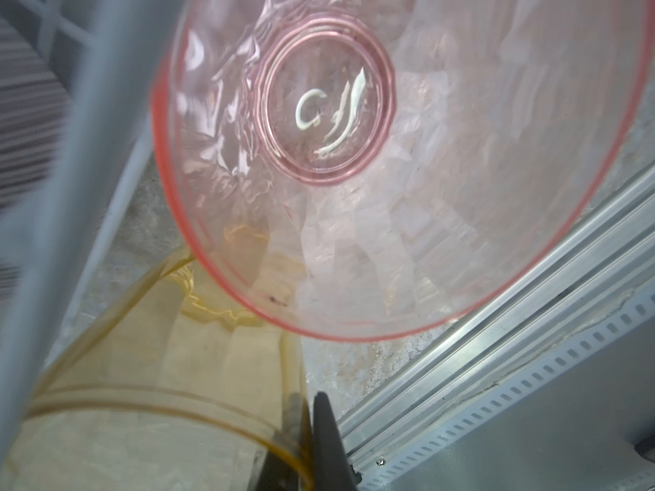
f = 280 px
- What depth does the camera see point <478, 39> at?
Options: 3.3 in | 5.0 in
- 5.0 in
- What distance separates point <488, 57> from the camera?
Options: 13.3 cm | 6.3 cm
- 13.3 cm
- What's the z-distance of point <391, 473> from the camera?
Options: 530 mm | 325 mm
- 325 mm
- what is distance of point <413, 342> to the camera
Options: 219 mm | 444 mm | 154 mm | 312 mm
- 219 mm
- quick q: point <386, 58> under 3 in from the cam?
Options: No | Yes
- No
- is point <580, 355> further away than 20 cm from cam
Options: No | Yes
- Yes
